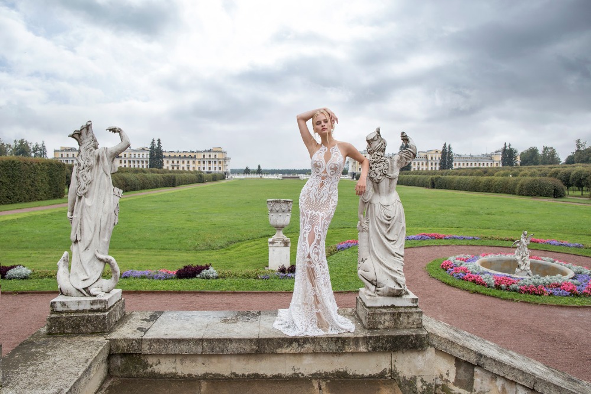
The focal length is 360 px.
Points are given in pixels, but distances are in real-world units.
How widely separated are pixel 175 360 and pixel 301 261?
69.4 inches

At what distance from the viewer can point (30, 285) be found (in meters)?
7.97

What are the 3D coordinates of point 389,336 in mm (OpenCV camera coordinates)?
(1048, 1564, 4059)

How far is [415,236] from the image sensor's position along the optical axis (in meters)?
14.3

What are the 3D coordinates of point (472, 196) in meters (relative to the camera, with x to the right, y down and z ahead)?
(17.56, -0.03, 35.97)

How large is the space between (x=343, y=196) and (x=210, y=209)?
1505cm

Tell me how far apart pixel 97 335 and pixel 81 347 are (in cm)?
26

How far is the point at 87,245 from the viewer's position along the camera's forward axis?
426cm

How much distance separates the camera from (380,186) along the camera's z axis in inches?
175

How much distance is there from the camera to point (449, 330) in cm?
451

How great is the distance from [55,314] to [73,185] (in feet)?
4.86

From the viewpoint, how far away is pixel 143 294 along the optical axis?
25.0 feet

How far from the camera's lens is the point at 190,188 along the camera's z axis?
1940 inches

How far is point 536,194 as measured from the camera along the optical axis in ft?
115

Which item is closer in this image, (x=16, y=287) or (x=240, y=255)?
(x=16, y=287)

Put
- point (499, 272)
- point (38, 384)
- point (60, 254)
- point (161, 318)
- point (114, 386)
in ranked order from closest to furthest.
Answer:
1. point (38, 384)
2. point (114, 386)
3. point (161, 318)
4. point (499, 272)
5. point (60, 254)

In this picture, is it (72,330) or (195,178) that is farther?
(195,178)

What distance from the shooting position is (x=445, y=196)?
36312mm

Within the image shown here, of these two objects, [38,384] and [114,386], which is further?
[114,386]

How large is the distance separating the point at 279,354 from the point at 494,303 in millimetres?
5643

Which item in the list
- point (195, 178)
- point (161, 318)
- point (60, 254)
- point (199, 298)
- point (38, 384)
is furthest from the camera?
point (195, 178)

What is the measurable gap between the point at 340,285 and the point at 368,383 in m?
4.40

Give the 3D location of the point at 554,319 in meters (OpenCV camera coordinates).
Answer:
(4.84, 2.28, 6.79)
